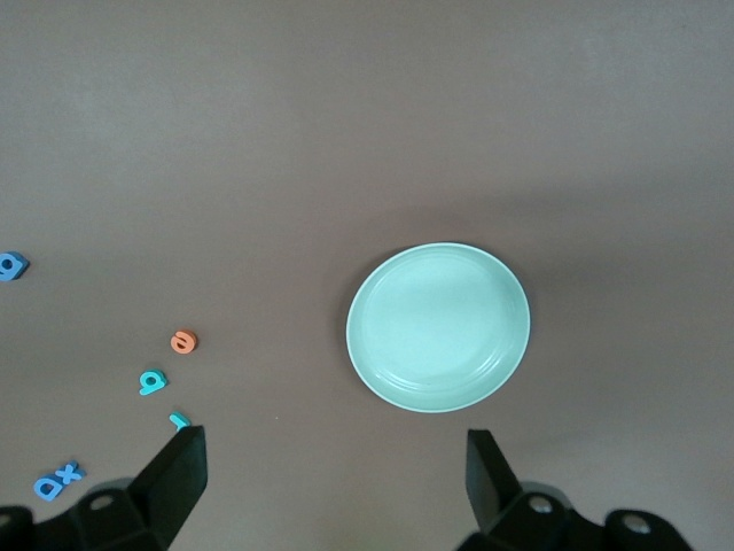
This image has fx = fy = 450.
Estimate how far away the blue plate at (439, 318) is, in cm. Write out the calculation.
Physical size ≈ 19.7 cm
Opposite edges: (346, 327), (529, 327)
Apparent size = 529 - 346 = 183 px
Distance from the camera = focal length · physical size / apparent size = 450 · 19.7 / 183 = 48.4 cm
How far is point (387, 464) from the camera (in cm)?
55.4
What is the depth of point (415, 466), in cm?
55.7
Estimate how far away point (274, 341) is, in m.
0.499
